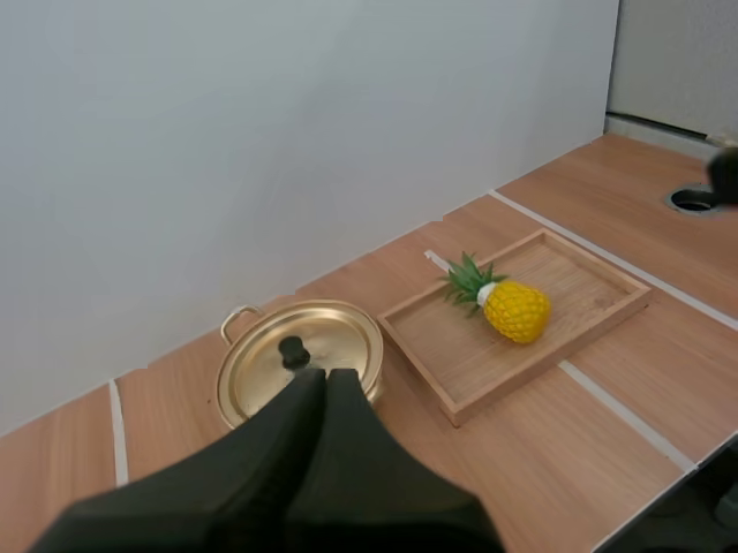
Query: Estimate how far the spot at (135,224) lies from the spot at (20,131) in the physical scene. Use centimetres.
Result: About 12.8 centimetres.
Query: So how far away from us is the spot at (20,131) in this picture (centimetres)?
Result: Close to 39.7 centimetres.
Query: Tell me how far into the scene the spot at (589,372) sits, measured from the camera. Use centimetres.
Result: I'd estimate 44.4 centimetres.
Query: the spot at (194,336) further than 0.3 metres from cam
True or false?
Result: true
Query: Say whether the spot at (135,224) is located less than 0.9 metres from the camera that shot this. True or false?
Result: true
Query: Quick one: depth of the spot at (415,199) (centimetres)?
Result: Maybe 66.4 centimetres.
